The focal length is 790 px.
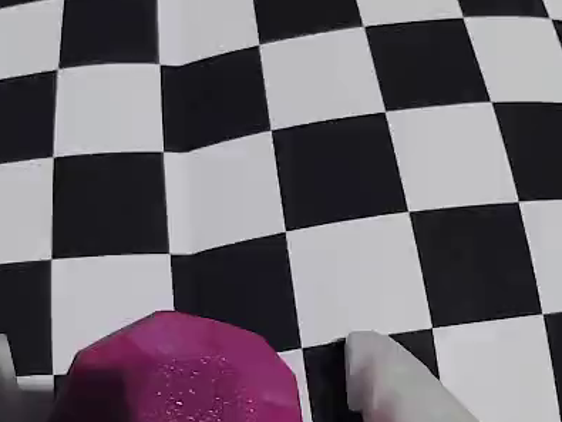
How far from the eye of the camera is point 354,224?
0.416 ft

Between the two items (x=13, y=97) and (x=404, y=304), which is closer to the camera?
(x=404, y=304)

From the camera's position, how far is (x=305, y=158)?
0.134 metres

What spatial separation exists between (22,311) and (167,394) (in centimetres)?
4.7

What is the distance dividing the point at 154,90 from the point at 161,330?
2.59 inches

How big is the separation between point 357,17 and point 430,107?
0.025 m

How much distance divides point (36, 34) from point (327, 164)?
67mm

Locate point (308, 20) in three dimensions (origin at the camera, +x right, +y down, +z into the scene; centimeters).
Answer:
(0.5, -3.7, 14.9)

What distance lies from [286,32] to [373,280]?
0.176ft

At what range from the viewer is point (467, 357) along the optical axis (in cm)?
11.7

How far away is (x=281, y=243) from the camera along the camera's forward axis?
12.7 centimetres

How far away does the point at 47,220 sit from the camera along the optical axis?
0.426 feet

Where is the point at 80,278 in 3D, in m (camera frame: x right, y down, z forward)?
(-0.033, 0.011, 0.125)

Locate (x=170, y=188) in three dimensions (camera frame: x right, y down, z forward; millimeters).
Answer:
(-19, -4, 135)

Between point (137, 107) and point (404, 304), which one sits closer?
point (404, 304)

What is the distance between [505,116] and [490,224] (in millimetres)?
23

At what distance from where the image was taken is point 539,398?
0.379ft

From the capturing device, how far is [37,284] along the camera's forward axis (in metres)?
0.124

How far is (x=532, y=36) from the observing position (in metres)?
0.146

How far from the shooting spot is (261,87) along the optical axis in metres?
0.143
